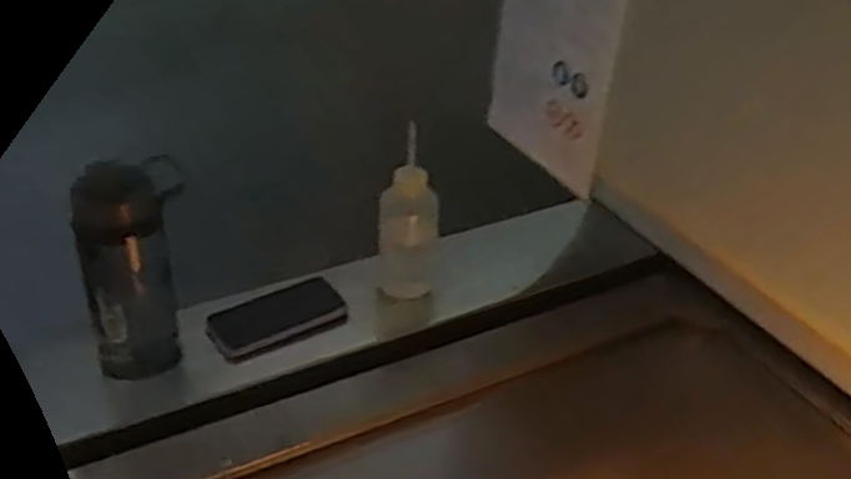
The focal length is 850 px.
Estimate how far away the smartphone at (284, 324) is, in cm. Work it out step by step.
Edges: (210, 340), (339, 294)
True size across the line of sight ≈ 15.8 cm
Apparent size = sqrt((339 - 210)^2 + (340 - 294)^2) = 137 px
Depth = focal length * true size / apparent size = 850 * 15.8 / 137 = 98.0 cm
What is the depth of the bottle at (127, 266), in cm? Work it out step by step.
Edges: (127, 161), (127, 379)
True size across the line of sight ≈ 22.0 cm
Apparent size = 379 - 161 = 218 px
Depth = focal length * true size / apparent size = 850 * 22.0 / 218 = 85.8 cm
